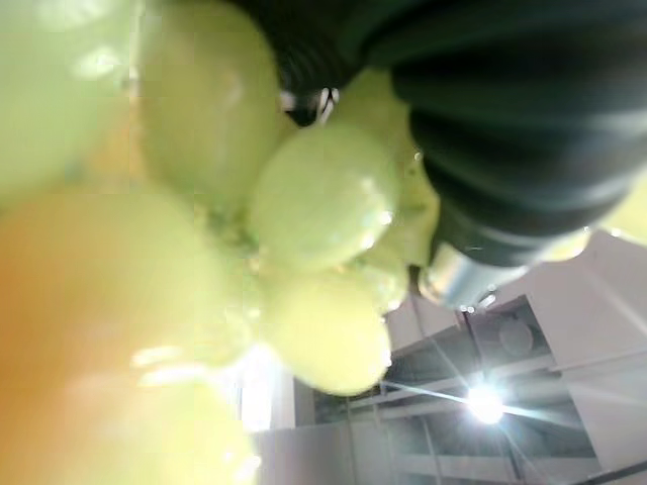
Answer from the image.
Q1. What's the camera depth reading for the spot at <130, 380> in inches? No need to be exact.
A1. About 3 in

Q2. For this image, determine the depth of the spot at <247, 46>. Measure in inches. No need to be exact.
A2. About 2 in

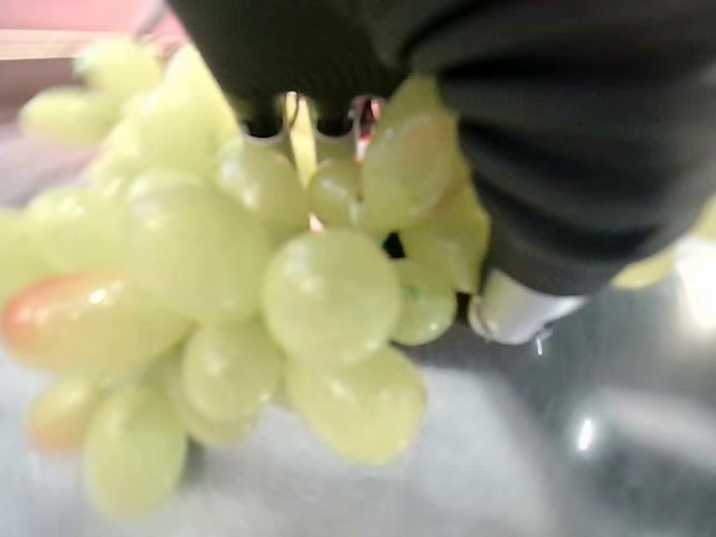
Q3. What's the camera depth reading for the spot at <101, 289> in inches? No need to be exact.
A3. About 3 in

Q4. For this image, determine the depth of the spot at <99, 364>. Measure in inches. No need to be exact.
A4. About 3 in

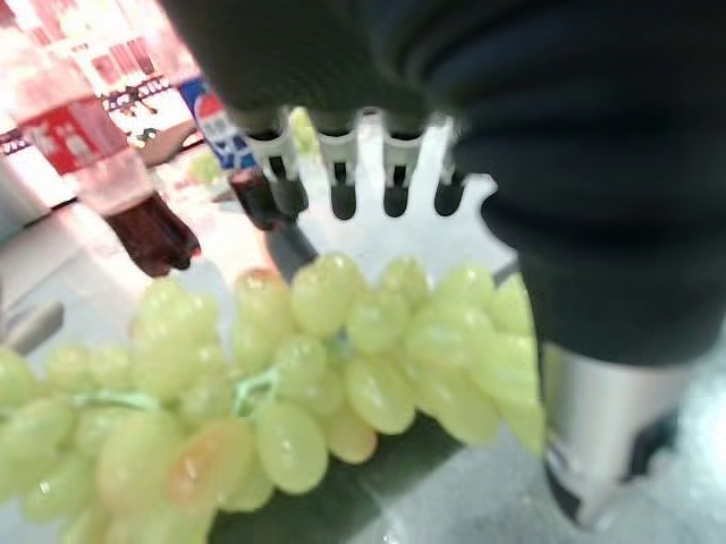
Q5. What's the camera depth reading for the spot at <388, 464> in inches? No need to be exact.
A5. About 6 in

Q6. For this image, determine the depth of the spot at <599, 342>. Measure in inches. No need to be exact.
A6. About 2 in

